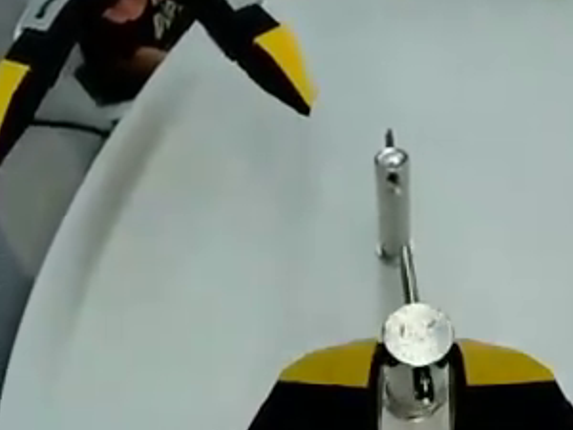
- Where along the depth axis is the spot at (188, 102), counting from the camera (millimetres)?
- 337 mm
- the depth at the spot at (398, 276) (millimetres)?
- 187 mm
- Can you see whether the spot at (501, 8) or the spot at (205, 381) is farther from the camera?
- The spot at (501, 8)
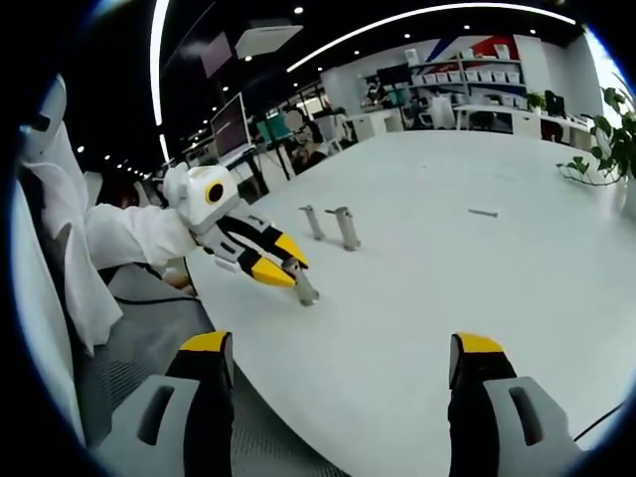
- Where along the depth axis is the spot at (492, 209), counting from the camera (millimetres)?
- 279 mm
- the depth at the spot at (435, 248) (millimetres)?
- 260 mm
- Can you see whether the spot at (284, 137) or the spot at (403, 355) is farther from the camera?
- The spot at (284, 137)
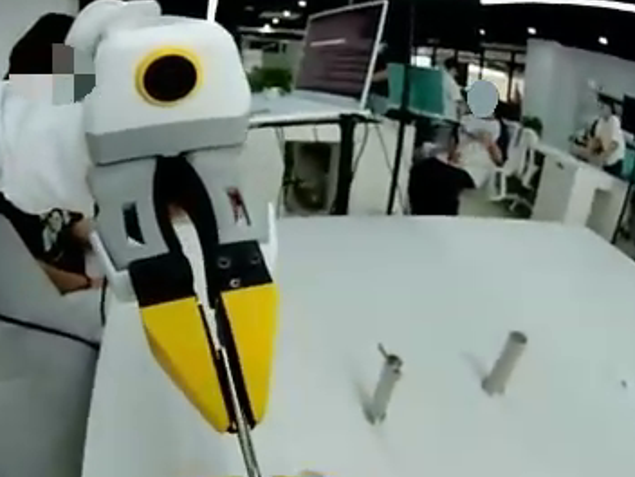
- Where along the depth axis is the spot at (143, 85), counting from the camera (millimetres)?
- 136 mm
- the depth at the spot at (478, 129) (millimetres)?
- 2378 mm
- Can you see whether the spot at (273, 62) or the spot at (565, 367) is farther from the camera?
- The spot at (273, 62)
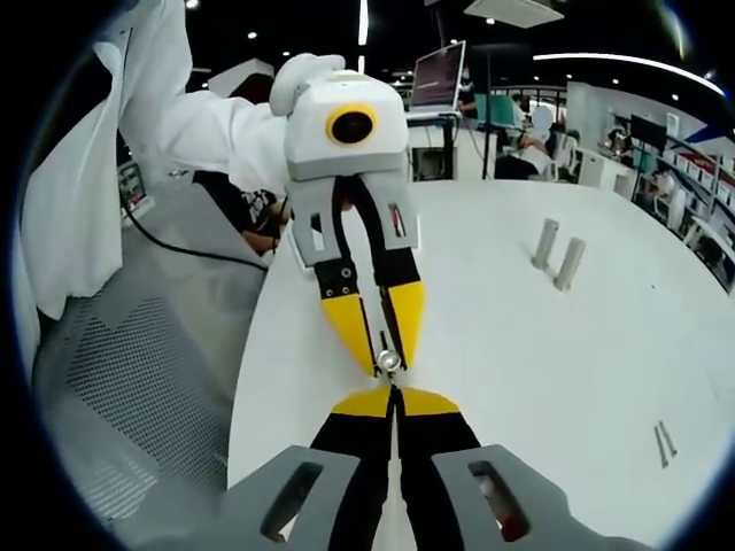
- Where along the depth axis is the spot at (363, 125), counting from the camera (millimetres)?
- 110 mm
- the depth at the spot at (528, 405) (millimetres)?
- 145 mm
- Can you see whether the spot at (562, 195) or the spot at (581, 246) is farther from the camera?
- The spot at (562, 195)
